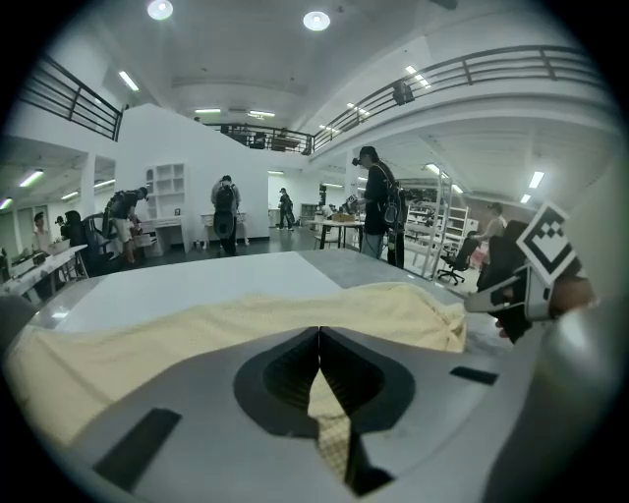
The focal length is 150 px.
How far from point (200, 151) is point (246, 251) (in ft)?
8.33

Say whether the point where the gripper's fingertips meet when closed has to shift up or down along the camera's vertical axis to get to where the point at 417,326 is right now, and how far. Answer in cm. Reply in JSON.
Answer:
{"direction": "down", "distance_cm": 6.9}

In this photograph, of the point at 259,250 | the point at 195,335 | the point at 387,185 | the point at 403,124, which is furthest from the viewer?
the point at 259,250

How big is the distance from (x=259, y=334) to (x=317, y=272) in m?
0.25

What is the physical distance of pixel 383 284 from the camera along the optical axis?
311mm

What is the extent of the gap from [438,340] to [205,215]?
360.9cm

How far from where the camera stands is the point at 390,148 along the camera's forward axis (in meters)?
2.88

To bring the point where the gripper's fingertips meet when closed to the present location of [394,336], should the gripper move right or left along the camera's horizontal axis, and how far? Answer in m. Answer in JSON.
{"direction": "right", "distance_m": 0.105}

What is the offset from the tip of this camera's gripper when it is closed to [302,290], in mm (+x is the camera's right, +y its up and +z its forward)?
(-44, -37, 216)

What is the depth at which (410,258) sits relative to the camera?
3518mm

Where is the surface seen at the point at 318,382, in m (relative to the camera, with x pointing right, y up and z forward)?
(0.001, -0.153, 0.138)

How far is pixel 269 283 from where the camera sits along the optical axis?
1.128 ft

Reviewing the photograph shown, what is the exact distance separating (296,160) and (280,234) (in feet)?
8.86

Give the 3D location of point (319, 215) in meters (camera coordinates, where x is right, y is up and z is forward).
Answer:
(0.020, 0.438, 1.821)

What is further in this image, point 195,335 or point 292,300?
point 292,300

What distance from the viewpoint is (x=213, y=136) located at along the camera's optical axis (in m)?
2.42

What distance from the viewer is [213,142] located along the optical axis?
248.1 centimetres

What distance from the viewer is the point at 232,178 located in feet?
9.68

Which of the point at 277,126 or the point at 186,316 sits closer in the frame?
the point at 186,316

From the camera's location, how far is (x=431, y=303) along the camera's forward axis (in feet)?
0.78

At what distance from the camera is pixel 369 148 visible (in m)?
1.26

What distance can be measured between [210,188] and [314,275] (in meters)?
3.68

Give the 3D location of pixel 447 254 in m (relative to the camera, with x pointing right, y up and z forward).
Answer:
(2.679, -0.091, 2.497)

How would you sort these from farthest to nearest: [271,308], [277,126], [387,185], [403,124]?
[277,126], [403,124], [387,185], [271,308]

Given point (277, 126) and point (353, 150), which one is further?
point (277, 126)

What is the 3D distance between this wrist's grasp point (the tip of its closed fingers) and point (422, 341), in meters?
0.17

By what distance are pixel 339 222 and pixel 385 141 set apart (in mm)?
2312
